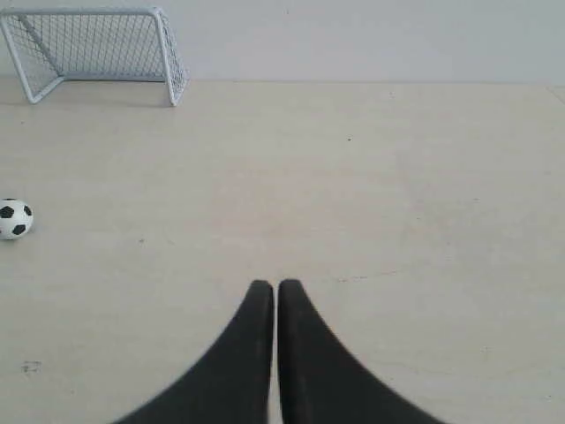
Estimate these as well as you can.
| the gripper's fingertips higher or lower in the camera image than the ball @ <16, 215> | Lower. |
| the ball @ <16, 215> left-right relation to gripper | Left. |
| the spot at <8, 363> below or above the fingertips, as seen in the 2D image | Below. |
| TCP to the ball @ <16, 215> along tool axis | 0.246 m. |
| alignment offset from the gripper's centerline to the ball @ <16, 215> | Left by 0.222 m, then down by 0.077 m. |
